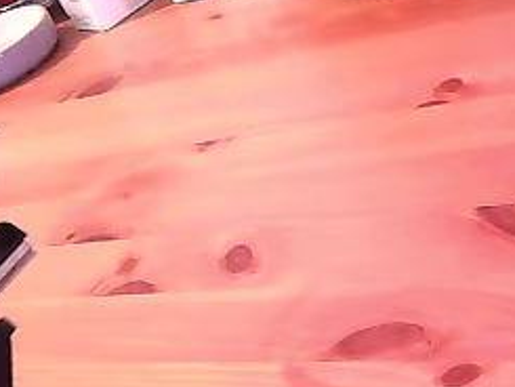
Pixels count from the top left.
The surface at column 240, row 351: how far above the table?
0.000 metres
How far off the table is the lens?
0.223 metres
